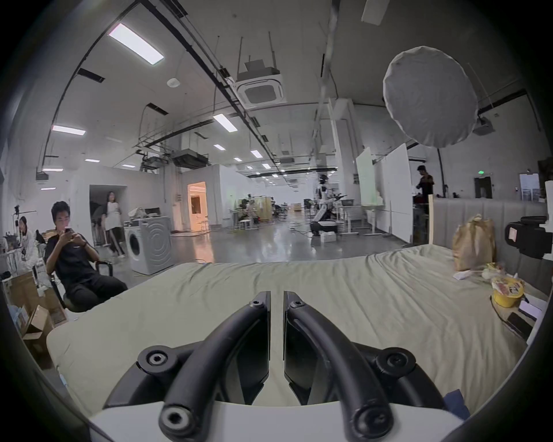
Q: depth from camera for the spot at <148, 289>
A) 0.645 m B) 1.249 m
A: A) 0.645 m
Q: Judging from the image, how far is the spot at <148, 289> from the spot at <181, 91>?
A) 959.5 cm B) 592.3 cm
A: B) 592.3 cm
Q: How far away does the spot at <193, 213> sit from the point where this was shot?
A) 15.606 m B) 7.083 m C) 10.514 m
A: B) 7.083 m
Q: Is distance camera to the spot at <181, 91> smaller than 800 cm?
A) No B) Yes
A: B) Yes
